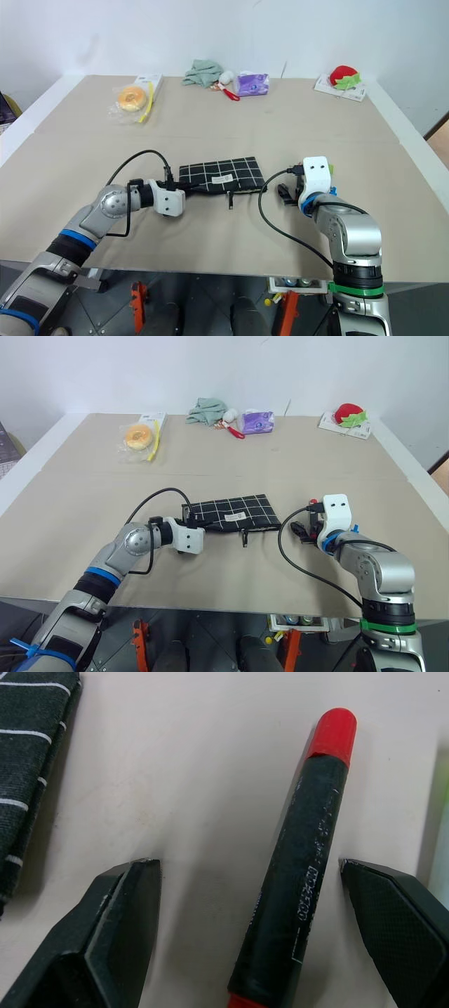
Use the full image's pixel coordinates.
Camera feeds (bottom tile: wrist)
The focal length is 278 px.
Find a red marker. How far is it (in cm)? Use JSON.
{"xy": [309, 848], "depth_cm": 8.9}
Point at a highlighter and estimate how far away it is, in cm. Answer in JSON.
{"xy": [444, 833], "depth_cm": 10.4}
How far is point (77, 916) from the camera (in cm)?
6.2
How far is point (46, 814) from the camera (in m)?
0.10
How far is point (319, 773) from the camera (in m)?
0.10
